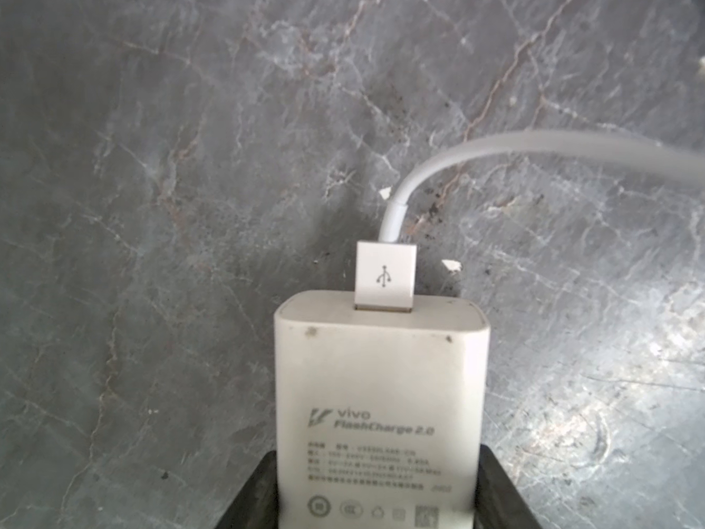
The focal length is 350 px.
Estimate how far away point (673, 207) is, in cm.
8.7
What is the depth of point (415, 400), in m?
0.073
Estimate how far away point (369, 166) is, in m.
0.090
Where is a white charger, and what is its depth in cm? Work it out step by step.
Position in the image: (379, 374)
Edges: (277, 410), (480, 424)
Apparent size = √((480 − 277)² + (424 − 410)²) = 203 px
Real size ≈ 4.3 cm
Depth = focal length × real size ÷ apparent size = 350 × 4.3 ÷ 203 = 7.4 cm
